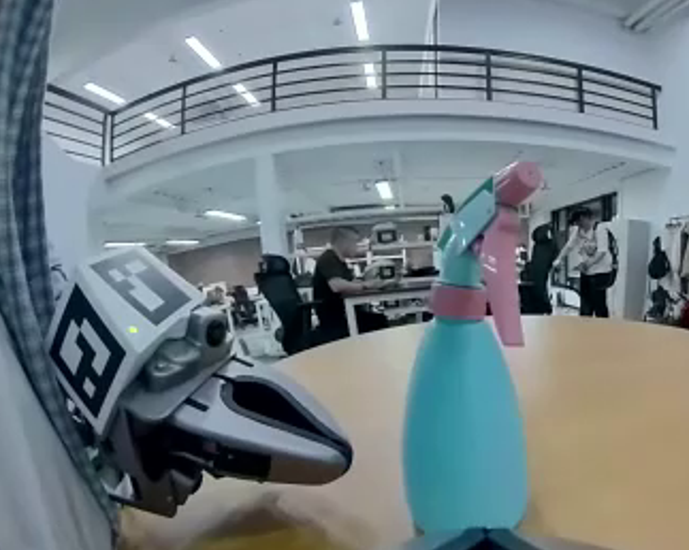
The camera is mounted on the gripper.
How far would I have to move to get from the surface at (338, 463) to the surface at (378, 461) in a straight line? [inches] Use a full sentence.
As the crow flies, the surface at (338, 463) to the surface at (378, 461) is 3.6 in.
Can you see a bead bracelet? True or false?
False
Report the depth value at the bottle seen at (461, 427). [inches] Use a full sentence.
In this image, the depth of the bottle seen at (461, 427) is roughly 5.8 in.
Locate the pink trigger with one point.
(510, 241)
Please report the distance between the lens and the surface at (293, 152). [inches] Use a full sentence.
The surface at (293, 152) lies at roughly 168.3 in from the camera.
